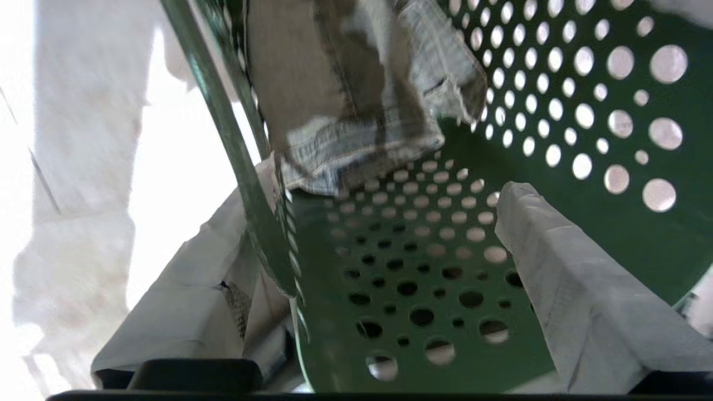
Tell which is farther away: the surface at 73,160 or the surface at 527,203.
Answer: surface at 73,160
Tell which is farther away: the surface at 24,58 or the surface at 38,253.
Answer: surface at 38,253
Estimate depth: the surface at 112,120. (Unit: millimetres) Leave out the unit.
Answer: 409
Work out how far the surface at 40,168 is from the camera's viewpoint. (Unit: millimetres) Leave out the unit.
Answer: 405
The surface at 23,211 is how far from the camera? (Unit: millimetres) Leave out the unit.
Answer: 418
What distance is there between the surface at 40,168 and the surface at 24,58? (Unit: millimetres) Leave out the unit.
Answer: 114
